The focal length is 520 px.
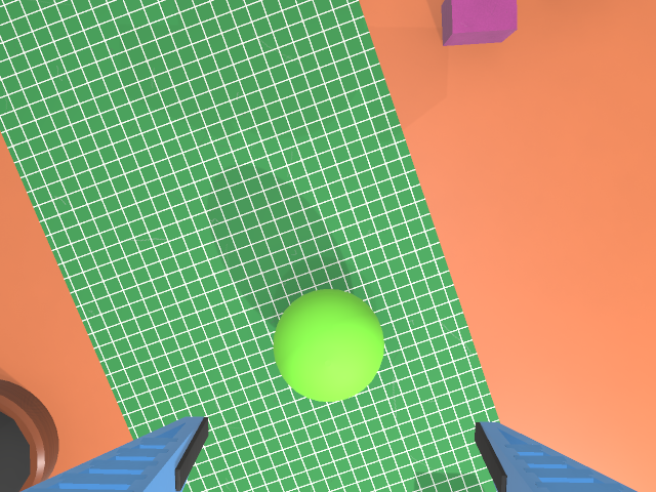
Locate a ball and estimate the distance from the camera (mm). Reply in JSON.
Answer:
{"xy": [328, 344], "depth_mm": 283}

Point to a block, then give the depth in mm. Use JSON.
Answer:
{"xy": [478, 21], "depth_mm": 296}

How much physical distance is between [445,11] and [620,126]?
0.134 metres

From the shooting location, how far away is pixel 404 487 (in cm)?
36.2

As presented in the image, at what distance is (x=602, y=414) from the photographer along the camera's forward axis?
13.91 inches

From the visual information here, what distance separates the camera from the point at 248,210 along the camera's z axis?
13.39 inches

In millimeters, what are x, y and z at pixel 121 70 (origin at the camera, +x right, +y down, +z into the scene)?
(-129, -110, 331)

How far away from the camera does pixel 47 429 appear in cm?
35.2

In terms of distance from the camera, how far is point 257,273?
0.345 meters

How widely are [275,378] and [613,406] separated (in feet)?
0.760

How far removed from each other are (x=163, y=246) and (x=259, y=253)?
0.206 ft

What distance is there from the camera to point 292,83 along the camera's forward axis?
330 millimetres

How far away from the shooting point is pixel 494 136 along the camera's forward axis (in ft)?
1.089

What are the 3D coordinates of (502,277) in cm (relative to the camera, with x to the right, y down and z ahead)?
(11.6, 2.1, 34.3)

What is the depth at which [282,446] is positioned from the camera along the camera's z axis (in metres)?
0.360

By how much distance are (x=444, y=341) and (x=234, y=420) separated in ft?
0.500
